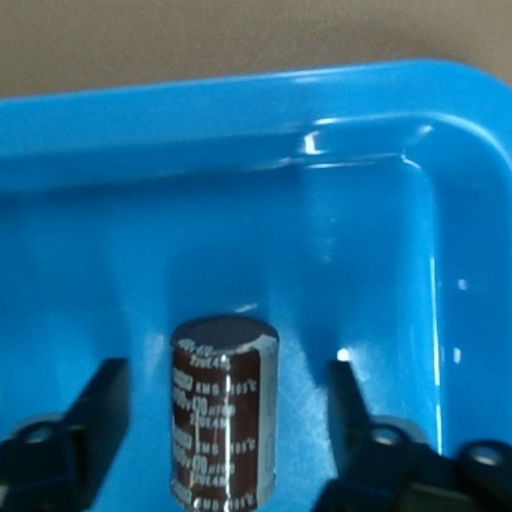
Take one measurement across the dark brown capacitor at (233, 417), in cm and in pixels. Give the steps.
Actual size ≈ 2.8 cm
Endpoints: (171, 417), (276, 417)
Apparent size = 276 - 171 = 105 px
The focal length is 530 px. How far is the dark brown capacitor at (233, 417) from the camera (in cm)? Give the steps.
Distance = focal length × actual size / apparent size = 530 × 2.8 / 105 = 14.1 cm
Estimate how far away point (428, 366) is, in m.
0.16
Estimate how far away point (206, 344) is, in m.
0.13
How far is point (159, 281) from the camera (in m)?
0.16
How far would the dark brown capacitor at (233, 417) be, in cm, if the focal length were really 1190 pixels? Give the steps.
Distance = focal length × actual size / apparent size = 1190 × 2.8 / 105 = 31.7 cm
